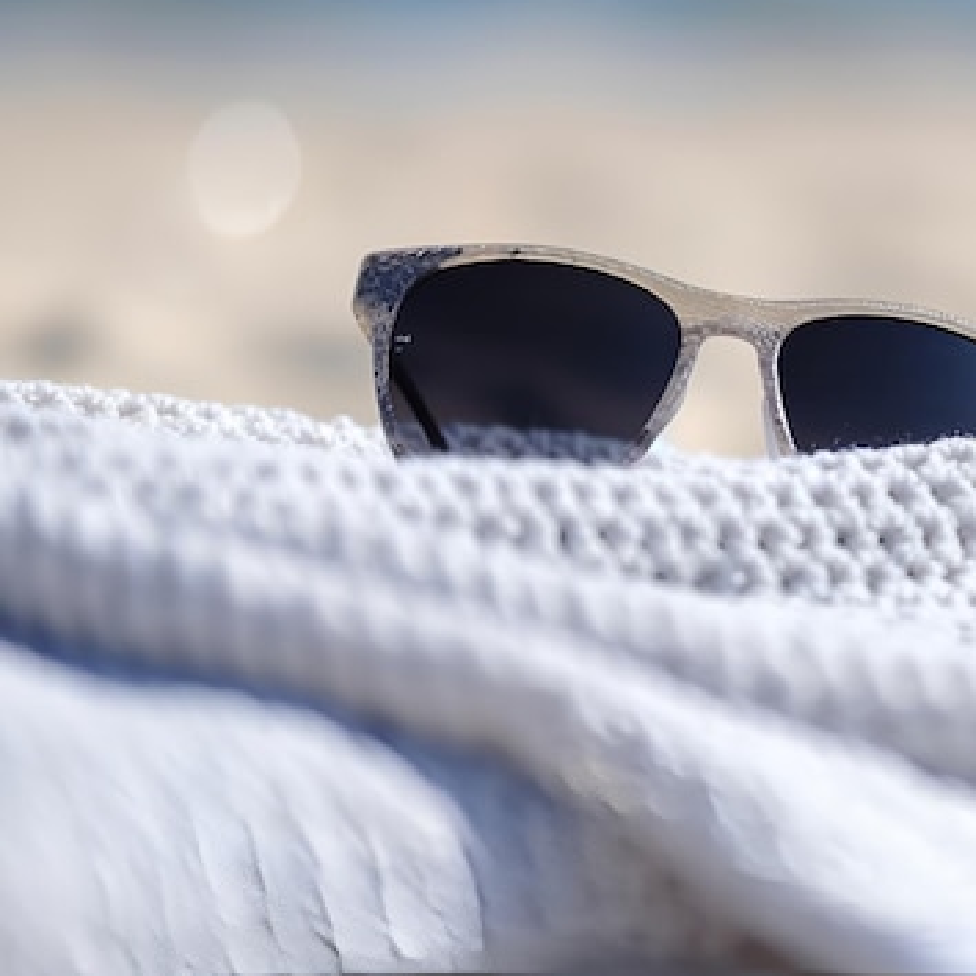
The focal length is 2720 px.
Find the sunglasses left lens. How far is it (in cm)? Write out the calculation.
Pixel: (530, 359)
Opposite edges: (390, 362), (676, 359)
Size in the image = √((676 − 390)² + (362 − 359)²) = 286 px
Actual size ≈ 5.3 cm
Depth = focal length × actual size / size in the image = 2720 × 5.3 / 286 = 50.4 cm
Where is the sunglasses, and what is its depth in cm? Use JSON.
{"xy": [646, 346], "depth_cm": 50.7}
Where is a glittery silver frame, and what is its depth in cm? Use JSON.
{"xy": [696, 329], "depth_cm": 50.9}
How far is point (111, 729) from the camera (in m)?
0.325
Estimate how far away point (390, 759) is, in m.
0.330
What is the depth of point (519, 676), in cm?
32.9
